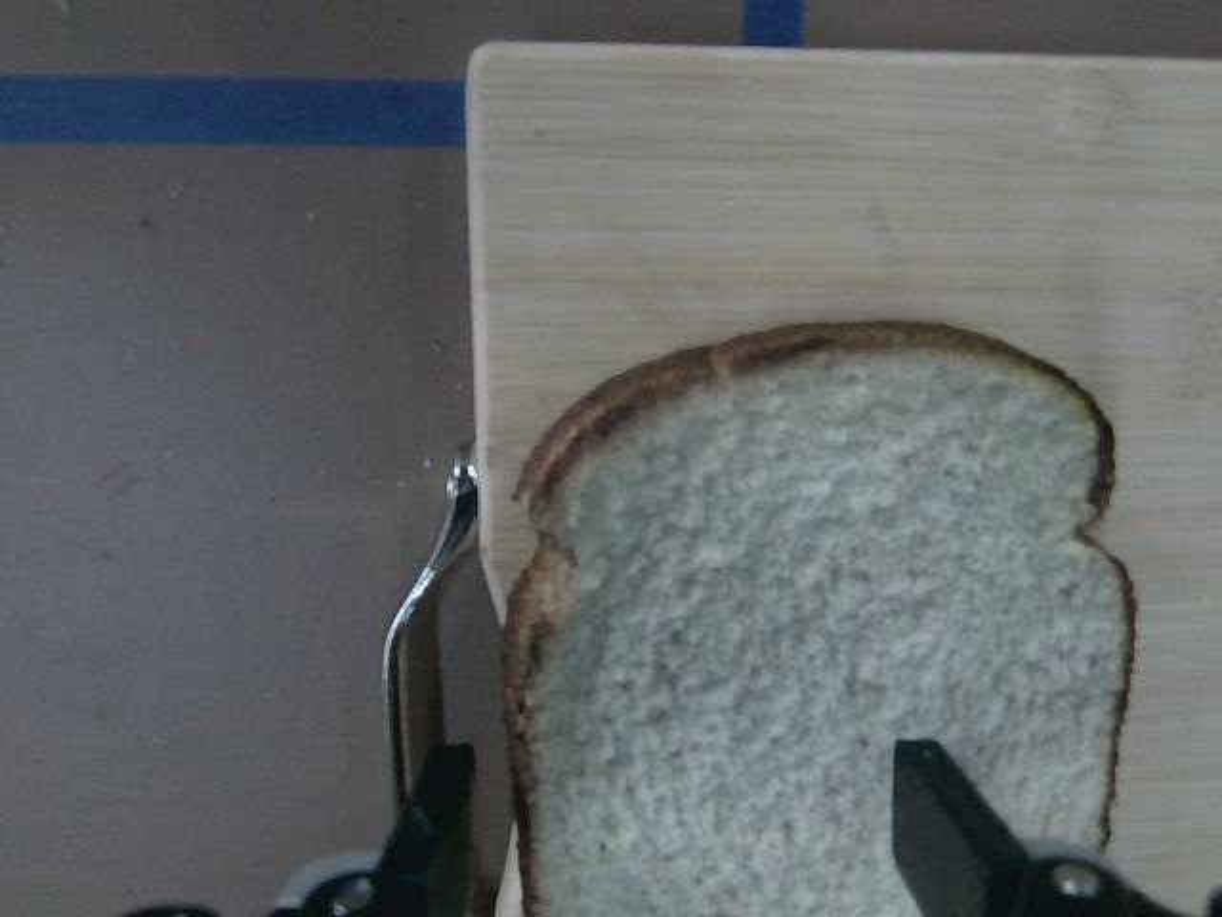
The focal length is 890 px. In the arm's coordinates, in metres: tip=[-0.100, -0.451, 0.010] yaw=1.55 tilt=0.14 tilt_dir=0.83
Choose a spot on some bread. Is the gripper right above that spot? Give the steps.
Bread: at (816, 553)
Going straight down, the gripper lands at: (680, 778)
Error right in the picture ≈ 0.019 m
Error up in the picture ≈ 0.045 m
Picture right, in the arm's axes = (cos(yaw), sin(yaw)) = (cos(1.55), sin(1.55)) = (0.021, 1.000)
Picture up, in the arm's axes = (-sin(yaw), cos(yaw)) = (-1.000, 0.021)
Move = error right × picture right + error up × picture up = 0.019 × (0.021, 1.000) + 0.045 × (-1.000, 0.021) = (-0.045, 0.020) m
Target = tip + move = (-0.100, -0.451) + (-0.045, 0.020) = (-0.145, -0.431) m
Length of the move = √((-0.045)² + 0.020²) = 0.049 m
Lined up (within 0.02 m)? 0.049 ≥ 0.02, so no
